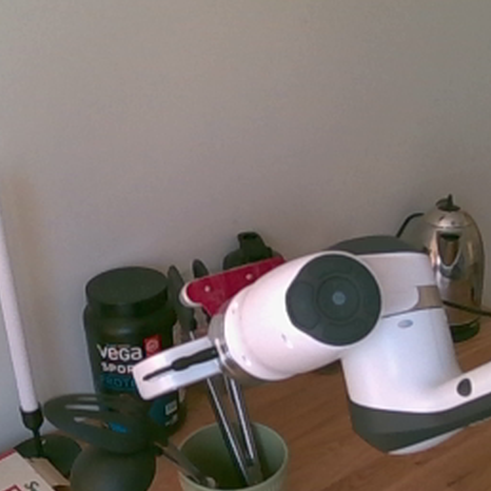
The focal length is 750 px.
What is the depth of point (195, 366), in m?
0.689
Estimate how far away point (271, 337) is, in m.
0.569
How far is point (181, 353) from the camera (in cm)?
68.6
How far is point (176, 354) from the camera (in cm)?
68.4
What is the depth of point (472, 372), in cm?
56.4
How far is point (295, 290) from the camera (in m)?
0.549
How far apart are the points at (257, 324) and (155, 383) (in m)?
0.156
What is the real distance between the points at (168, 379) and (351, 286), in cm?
21.0
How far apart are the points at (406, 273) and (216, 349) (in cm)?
18.1
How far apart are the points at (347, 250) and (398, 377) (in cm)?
11.2
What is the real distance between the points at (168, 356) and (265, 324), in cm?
14.5
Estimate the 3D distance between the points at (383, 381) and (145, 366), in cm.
22.5
